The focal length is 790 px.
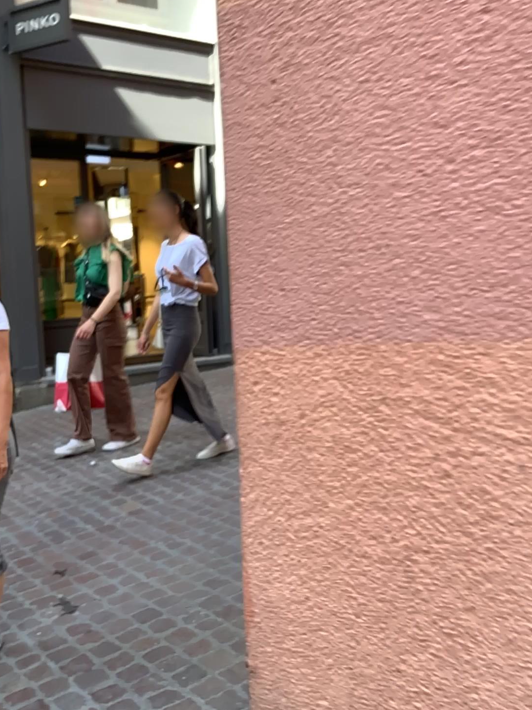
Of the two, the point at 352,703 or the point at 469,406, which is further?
the point at 352,703

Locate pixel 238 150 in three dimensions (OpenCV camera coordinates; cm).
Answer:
(-6, -46, 177)

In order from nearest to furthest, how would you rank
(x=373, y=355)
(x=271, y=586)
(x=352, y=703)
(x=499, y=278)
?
(x=499, y=278) < (x=373, y=355) < (x=352, y=703) < (x=271, y=586)

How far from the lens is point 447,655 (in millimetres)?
1539

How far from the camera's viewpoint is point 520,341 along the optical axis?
1.36 m

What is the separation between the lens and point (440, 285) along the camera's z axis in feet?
4.79

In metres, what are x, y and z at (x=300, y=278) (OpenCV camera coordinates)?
(0.08, -0.17, 1.70)

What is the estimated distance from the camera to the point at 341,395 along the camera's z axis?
1657mm

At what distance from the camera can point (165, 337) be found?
486cm

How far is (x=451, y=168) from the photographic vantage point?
142 centimetres

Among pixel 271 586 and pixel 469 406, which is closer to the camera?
pixel 469 406

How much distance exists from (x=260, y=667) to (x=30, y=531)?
2269 mm

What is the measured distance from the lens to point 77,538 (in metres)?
3.72

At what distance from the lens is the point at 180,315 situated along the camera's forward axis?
4769 mm

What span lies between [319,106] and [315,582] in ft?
3.38

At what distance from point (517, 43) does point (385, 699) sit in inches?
51.3

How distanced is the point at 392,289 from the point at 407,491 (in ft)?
1.31

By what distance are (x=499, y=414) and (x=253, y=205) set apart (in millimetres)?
724

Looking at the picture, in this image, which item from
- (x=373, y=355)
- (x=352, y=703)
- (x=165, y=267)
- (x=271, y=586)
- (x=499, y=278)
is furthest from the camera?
(x=165, y=267)

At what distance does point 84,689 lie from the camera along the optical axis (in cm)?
242

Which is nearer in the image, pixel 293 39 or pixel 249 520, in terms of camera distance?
pixel 293 39

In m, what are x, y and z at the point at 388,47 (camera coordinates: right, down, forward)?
(0.23, -0.58, 1.48)

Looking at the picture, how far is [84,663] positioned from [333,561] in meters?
1.25
